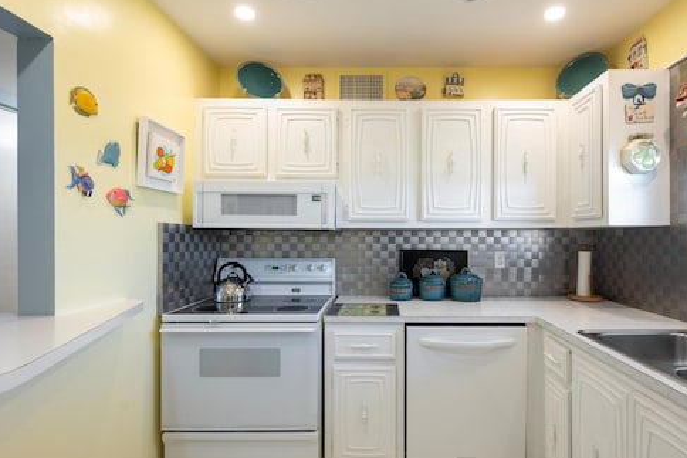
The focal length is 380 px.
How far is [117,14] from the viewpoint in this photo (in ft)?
6.01

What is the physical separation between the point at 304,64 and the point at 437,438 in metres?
2.46

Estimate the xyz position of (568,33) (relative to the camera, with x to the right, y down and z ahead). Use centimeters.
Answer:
(132, -114, 212)

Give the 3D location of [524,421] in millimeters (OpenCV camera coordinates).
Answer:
(951, 1013, 1826)

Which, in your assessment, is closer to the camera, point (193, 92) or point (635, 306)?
point (635, 306)

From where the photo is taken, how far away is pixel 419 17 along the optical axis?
6.75ft

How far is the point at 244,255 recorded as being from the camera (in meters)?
2.69

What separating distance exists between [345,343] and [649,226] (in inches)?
66.0

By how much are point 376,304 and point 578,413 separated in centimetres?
119

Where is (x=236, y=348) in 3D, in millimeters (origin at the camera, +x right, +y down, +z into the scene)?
(-531, 610, 1952)

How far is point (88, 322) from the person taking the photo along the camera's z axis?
4.49 ft

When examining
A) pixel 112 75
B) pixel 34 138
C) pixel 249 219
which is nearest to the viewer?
pixel 34 138

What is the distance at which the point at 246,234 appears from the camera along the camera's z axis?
270 centimetres

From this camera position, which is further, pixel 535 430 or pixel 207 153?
pixel 207 153

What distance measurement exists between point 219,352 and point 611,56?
9.52 feet

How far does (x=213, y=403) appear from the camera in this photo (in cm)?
195

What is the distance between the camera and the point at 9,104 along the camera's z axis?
2.92 meters

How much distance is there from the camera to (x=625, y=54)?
2.12 metres

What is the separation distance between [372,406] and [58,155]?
173cm

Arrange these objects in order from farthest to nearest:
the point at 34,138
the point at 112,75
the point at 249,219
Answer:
the point at 249,219 > the point at 112,75 > the point at 34,138

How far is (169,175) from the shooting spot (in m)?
2.13

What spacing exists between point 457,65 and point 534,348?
189 cm

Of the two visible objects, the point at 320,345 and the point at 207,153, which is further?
the point at 207,153
